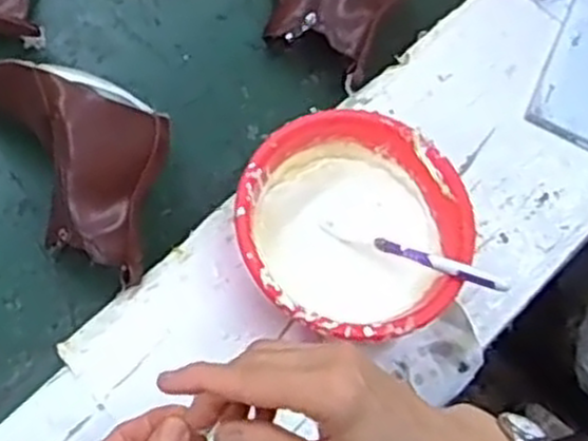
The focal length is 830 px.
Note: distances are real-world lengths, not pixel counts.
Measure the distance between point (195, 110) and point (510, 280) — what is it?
33.3 centimetres

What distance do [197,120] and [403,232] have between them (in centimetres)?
23.2

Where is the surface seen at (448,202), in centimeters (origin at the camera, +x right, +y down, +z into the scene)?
(12.7, -1.6, 71.6)

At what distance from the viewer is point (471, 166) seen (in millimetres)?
808

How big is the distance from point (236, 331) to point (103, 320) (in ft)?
0.37

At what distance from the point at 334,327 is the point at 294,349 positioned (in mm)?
204

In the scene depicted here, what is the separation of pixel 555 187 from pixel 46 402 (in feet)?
1.64

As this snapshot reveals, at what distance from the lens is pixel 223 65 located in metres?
0.83

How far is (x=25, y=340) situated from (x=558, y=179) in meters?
0.51

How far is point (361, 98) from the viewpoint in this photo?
0.81m

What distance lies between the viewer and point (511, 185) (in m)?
0.81

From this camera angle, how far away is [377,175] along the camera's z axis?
2.482 ft

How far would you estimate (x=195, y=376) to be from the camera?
1.411ft

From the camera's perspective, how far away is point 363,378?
42.5cm

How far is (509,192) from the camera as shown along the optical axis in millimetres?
803

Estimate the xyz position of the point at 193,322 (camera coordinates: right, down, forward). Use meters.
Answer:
(-0.086, 0.086, 0.702)

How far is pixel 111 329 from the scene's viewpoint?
690 millimetres

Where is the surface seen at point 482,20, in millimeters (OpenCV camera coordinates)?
(189, -204, 864)
